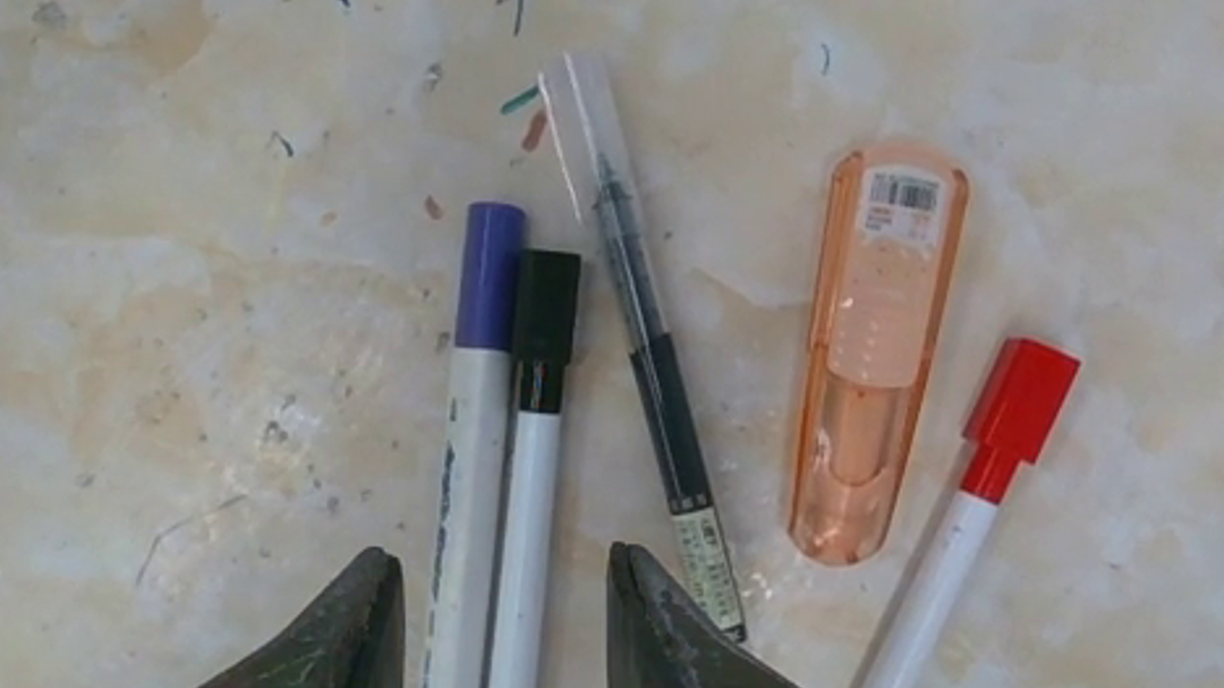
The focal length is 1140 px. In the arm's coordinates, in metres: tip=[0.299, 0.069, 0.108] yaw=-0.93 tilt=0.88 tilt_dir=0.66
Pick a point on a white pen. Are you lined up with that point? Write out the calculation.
White pen: pixel (547, 265)
Going straight down, the gripper lands at: (520, 520)
Gap right in the image ≈ 0.005 m
Gap up in the image ≈ 0.052 m
Image right, in the arm's axes = (cos(yaw), sin(yaw)) = (cos(-0.93), sin(-0.93)) = (0.598, -0.802)
Image up, in the arm's axes = (-sin(yaw), cos(yaw)) = (0.802, 0.598)
Move = gap right * image right + gap up * image up = 0.005 * (0.598, -0.802) + 0.052 * (0.802, 0.598) = (0.045, 0.027) m
Target = tip + move = (0.299, 0.069) + (0.045, 0.027) = (0.344, 0.096) m
Distance to move = sqrt(0.045^2 + 0.027^2) = 0.052 m
Lined up (within 0.02 m)? 0.052 >= 0.02, so no
